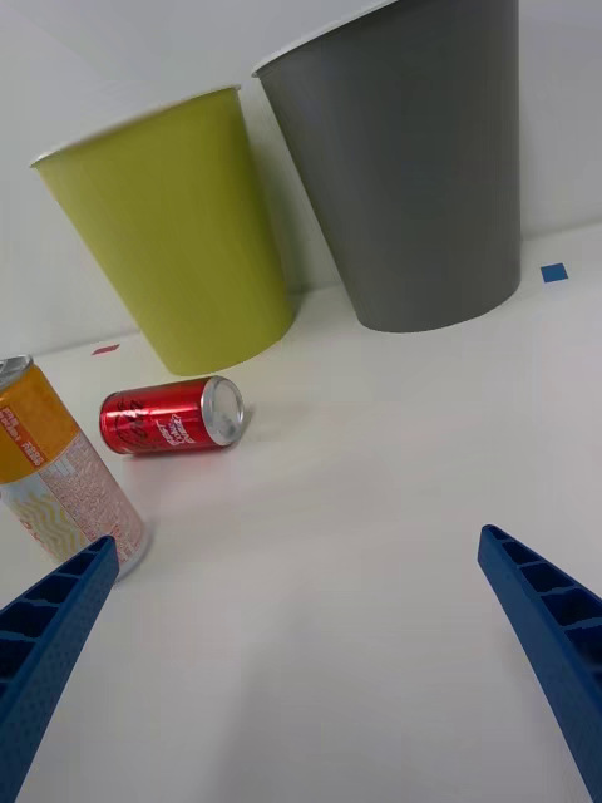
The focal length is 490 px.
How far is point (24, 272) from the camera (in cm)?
68.7
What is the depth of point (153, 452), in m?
0.398
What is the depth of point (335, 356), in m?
0.440
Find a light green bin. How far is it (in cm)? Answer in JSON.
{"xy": [173, 230], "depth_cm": 42.0}
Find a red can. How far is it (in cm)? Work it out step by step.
Position in the image: (172, 415)
Endpoints: (99, 429), (244, 409)
Span in pixels = sqrt((244 - 99)**2 + (429 - 409)**2) = 146 px
Real span ~ 11.3 cm
Depth = focal length * real span / span in pixels = 490 * 11.3 / 146 = 37.9 cm
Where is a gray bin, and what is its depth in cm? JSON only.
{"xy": [404, 161], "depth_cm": 34.6}
